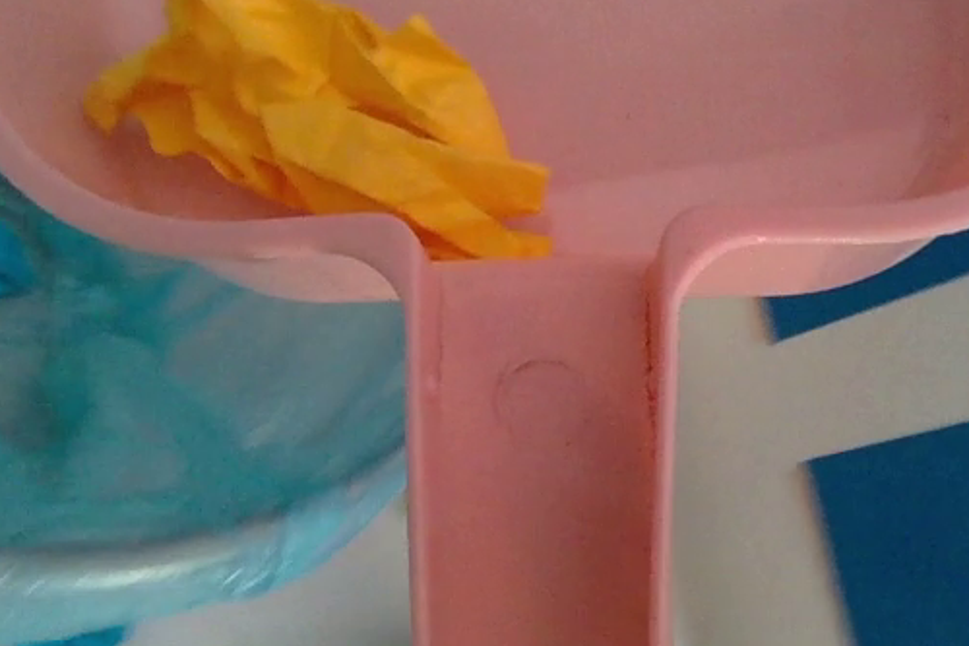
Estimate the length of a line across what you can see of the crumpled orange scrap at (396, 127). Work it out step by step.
True size ≈ 5.6 cm
Edge pixels: (153, 42), (544, 179)
Size in pixels = √((544 - 153)² + (179 - 42)²) = 414 px
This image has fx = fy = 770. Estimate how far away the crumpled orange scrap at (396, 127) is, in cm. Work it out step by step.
Depth = focal length · true size / size in pixels = 770 · 5.6 / 414 = 10.4 cm
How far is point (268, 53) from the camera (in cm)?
10.2
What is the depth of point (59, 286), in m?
0.389
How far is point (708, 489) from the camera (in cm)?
75.2
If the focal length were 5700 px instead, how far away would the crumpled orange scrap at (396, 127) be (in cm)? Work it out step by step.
Depth = focal length · true size / size in pixels = 5700 · 5.6 / 414 = 77.1 cm
